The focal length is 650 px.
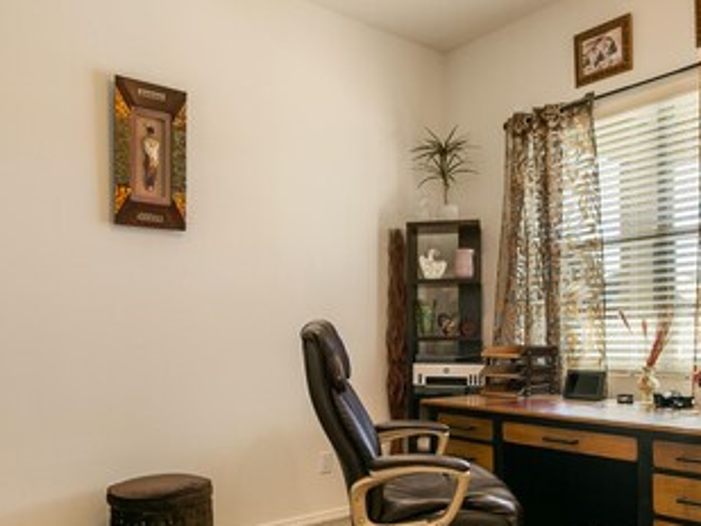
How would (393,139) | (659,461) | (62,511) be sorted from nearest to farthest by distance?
1. (659,461)
2. (62,511)
3. (393,139)

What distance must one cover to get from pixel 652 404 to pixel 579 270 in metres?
0.91

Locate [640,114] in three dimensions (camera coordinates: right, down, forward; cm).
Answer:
(148, -74, 335)

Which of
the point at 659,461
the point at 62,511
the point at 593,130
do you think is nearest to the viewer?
the point at 659,461

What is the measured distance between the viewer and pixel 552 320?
350 cm

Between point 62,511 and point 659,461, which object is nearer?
point 659,461

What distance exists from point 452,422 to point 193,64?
7.19 ft

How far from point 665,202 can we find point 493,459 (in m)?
1.52

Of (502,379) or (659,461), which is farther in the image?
(502,379)

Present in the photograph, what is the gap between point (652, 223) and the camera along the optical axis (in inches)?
127

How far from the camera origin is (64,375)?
9.51ft

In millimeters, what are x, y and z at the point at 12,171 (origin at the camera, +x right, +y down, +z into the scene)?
(-1414, -369, 2870)

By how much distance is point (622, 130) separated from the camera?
3433 mm

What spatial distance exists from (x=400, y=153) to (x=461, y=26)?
84 centimetres

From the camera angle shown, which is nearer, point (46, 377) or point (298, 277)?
point (46, 377)

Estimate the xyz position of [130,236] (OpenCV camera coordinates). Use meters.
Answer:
(-1.03, -0.11, 3.15)

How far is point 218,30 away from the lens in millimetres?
3537

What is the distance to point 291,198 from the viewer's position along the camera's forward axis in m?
3.71

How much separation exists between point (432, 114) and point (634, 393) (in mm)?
2242

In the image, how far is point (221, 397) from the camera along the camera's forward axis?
333cm

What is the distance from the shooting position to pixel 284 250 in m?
3.64

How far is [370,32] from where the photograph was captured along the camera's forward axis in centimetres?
419

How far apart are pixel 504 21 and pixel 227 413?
9.23 feet
